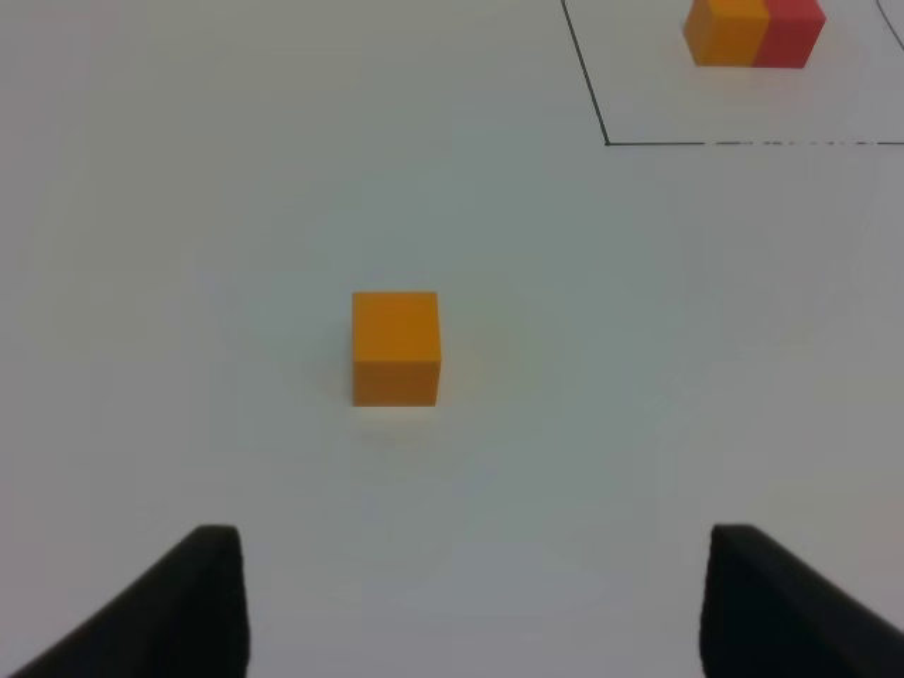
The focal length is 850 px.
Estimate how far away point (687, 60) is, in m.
0.59
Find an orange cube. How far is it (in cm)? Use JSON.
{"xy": [397, 359], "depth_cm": 37.8}
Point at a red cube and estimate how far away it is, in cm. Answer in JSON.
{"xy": [793, 34], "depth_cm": 57.9}
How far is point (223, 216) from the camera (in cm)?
46.4
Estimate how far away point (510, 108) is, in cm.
54.3
